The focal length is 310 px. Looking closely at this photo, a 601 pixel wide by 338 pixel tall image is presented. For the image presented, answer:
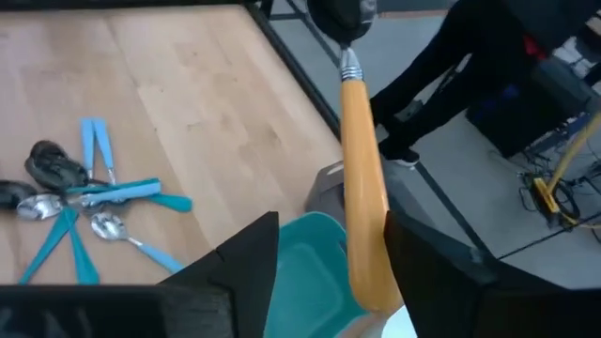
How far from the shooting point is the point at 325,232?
0.425 meters

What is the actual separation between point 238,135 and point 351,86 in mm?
412

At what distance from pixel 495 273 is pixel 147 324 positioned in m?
0.064

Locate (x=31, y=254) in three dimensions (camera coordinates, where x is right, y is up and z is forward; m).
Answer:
(-0.313, -0.096, 0.349)

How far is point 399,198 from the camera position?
0.509 meters

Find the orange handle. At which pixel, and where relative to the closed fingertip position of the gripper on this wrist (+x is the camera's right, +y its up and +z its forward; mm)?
(362, 169), offset (13, 19, 8)

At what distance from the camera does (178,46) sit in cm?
59.1

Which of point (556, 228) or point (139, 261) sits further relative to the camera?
point (556, 228)

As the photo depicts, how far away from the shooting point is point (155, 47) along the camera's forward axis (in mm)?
570

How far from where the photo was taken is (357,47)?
7.777 feet

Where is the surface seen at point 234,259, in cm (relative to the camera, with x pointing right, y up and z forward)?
(-1.5, -2.0, 6.9)

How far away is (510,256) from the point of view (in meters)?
1.750

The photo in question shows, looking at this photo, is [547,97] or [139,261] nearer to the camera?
[139,261]

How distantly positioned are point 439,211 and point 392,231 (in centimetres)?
183.7

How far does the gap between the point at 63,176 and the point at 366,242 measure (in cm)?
42.6

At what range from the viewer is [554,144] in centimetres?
220.5

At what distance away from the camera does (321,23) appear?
0.575 ft

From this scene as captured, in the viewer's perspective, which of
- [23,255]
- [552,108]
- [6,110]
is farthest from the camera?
[552,108]
